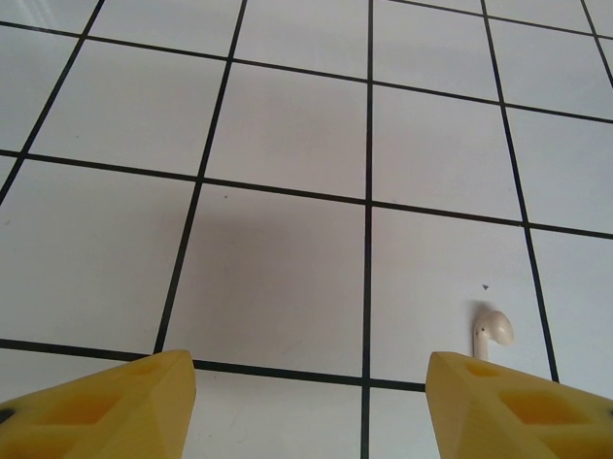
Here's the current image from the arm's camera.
[request] Estimate the real-world distance between the beige earbud near x=492, y=332 and point x=172, y=425. Use inches.
[reply] 6.9 inches
[request] Give the depth of the beige earbud near x=492, y=332 relative to the camera. Use inches.
[reply] 7.8 inches
[request] How far does point x=603, y=101 lie from the point of view of this shot, in inches?
[reply] 11.6 inches
[request] Which is nearer to the camera, would you say: point x=221, y=281 or point x=377, y=175?
[reply] Point x=221, y=281
[request] From this vantage point, how far off is point x=172, y=425, in inches?
[reply] 3.0 inches
[request] Which is farther away in this picture, point x=413, y=295 or point x=544, y=110?
[reply] Point x=544, y=110
[request] How far off is point x=413, y=295 from point x=447, y=428, in inches?
[reply] 5.3 inches
